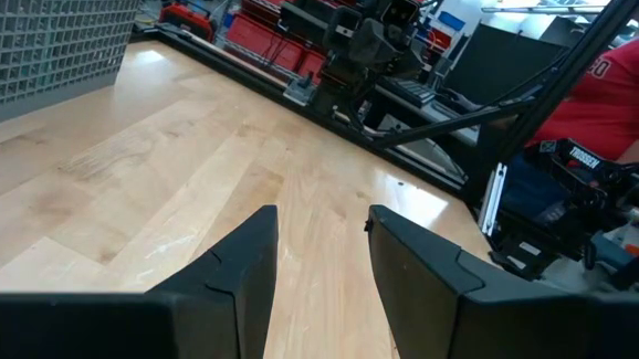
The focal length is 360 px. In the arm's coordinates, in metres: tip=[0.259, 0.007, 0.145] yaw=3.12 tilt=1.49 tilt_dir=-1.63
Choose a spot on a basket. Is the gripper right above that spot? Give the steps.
Basket: pixel (31, 33)
Where the gripper would land: below the image
Offset right in the image ~ -0.223 m
Offset up in the image ~ 0.226 m
Image right, in the arm's axes = (cos(yaw), sin(yaw)) = (cos(3.12), sin(3.12)) = (-1.000, 0.022)
Image up, in the arm's axes = (-sin(yaw), cos(yaw)) = (-0.022, -1.000)
Move = offset right * image right + offset up * image up = -0.223 * (-1.000, 0.022) + 0.226 * (-0.022, -1.000) = (0.218, -0.231) m
Goal = tip + move = (0.259, 0.007) + (0.218, -0.231) = (0.477, -0.224) m
Length of the move = sqrt(0.218**2 + (-0.231)**2) = 0.318 m
Lined up (within 0.02 m)? 0.318 >= 0.02, so no
